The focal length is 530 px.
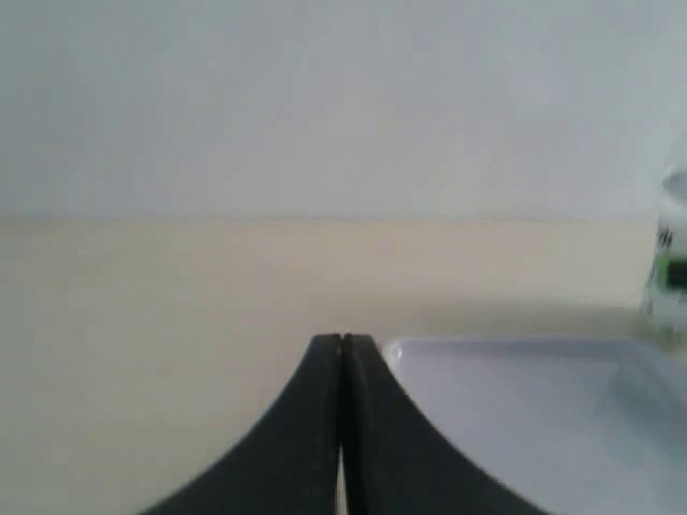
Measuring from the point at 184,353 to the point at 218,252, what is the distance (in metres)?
0.189

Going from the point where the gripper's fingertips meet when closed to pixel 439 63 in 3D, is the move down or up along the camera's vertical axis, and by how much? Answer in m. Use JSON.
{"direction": "up", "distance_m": 0.232}

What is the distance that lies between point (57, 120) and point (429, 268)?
0.480 m

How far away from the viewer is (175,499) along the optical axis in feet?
0.199

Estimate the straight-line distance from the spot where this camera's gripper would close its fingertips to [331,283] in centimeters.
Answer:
46.2

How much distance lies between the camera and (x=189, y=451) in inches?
15.15

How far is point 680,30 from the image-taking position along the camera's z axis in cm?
60.9

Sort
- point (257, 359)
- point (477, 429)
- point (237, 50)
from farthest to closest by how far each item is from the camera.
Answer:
1. point (237, 50)
2. point (257, 359)
3. point (477, 429)

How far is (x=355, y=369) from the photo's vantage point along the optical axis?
99 mm

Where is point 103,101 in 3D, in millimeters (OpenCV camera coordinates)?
(-283, -158, 636)

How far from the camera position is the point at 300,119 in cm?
65.1

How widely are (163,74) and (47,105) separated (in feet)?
0.484

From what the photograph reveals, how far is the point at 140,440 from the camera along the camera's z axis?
1.296 ft

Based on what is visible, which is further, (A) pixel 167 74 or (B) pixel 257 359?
(A) pixel 167 74

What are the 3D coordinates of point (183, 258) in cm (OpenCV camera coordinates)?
(-19.3, 2.9, 64.5)

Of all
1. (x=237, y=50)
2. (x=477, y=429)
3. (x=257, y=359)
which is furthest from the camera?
(x=237, y=50)

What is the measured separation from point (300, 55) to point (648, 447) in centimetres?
50.3

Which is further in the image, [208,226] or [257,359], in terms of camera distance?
[208,226]

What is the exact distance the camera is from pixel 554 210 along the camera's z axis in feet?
2.344

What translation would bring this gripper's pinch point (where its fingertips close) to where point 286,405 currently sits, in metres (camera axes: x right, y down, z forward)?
(-0.011, -0.004, -0.033)

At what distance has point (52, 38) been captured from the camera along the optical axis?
60.1cm

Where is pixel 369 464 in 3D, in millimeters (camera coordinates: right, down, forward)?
(4, 30, 70)

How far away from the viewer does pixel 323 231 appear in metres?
0.691

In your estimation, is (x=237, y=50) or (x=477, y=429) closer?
(x=477, y=429)

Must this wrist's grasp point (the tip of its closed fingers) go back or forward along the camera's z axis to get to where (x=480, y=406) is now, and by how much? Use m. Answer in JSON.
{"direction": "forward", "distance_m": 0.287}

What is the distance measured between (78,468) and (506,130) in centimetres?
56.9

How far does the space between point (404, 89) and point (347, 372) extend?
0.579m
